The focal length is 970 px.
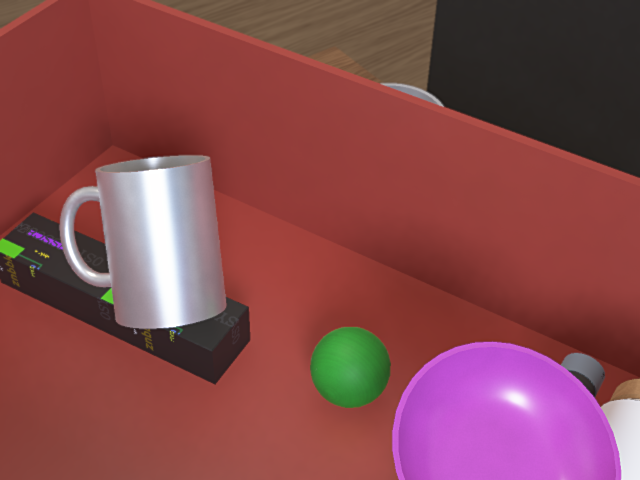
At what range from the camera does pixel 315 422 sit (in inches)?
26.87

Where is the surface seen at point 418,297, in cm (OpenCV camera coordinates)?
(7.8, 4.6, 77.0)

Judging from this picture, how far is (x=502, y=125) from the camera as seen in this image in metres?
1.102

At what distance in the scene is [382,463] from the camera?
2.164 ft

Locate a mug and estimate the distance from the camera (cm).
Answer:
[154,240], 62.5 cm

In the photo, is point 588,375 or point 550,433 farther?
point 588,375

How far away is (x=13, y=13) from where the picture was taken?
254.0 cm

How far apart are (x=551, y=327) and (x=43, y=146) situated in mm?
440

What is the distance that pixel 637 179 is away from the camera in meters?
0.620

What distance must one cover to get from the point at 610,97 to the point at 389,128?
347 millimetres

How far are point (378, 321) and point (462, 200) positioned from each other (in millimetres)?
118

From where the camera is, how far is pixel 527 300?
0.731m

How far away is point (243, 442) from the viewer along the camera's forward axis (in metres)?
0.670

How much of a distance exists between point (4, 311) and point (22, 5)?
79.29 inches

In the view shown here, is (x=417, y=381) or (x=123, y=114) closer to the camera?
(x=417, y=381)

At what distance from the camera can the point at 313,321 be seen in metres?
0.750

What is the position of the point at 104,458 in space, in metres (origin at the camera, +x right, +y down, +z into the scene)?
(-0.146, 0.148, 0.658)

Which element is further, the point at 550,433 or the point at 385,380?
the point at 385,380
